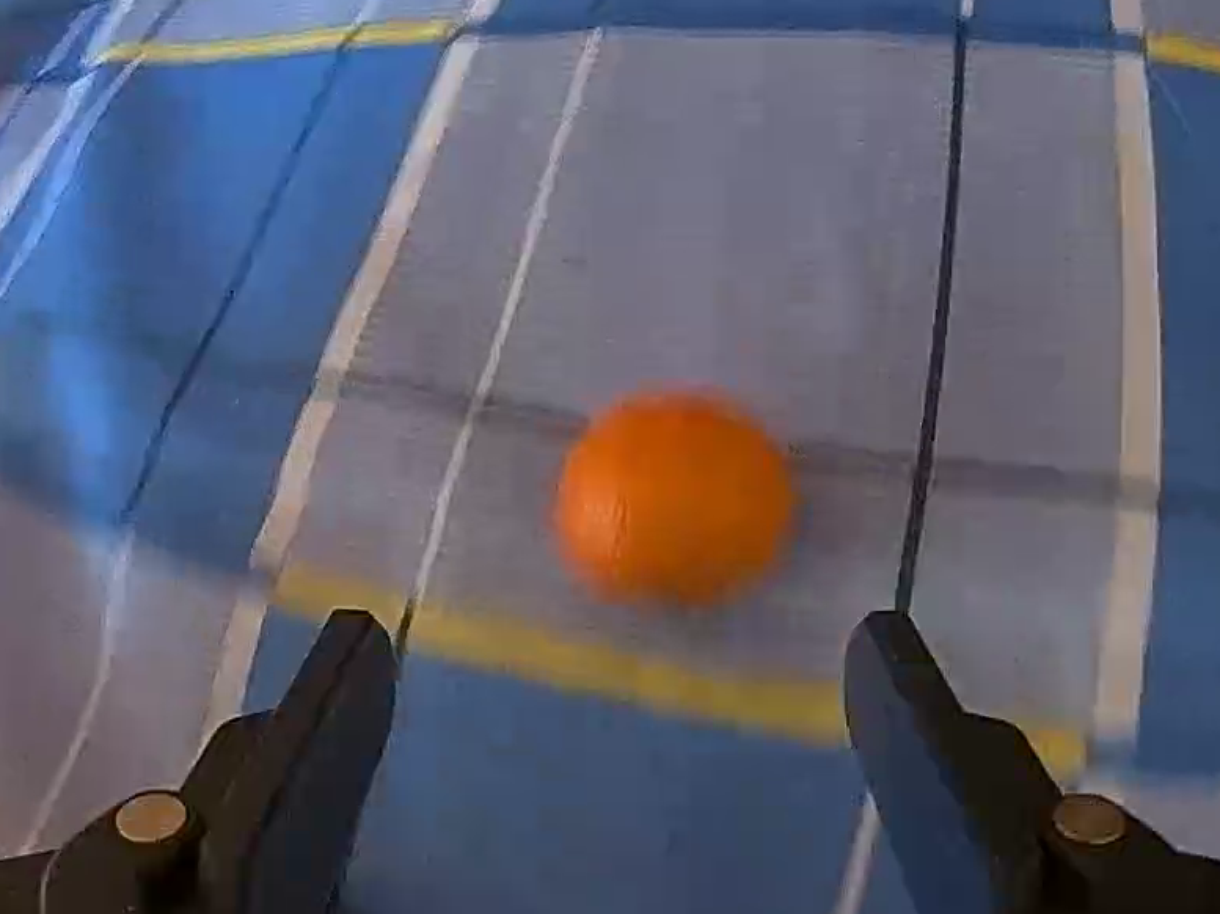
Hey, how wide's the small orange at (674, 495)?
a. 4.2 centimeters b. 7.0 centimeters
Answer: a
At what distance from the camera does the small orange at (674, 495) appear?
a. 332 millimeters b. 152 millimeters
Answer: b
